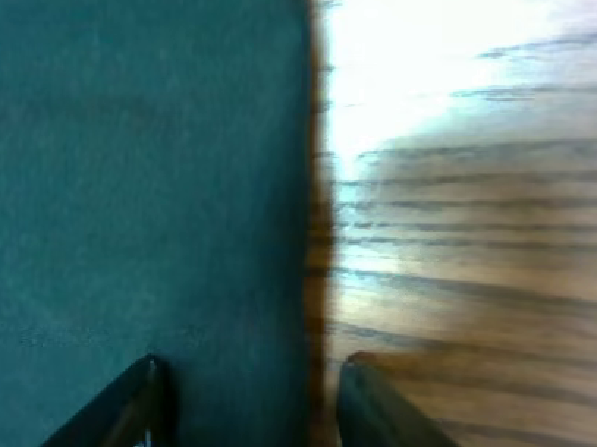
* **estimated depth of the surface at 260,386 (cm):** 10
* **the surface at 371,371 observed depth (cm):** 9
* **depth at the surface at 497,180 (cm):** 9
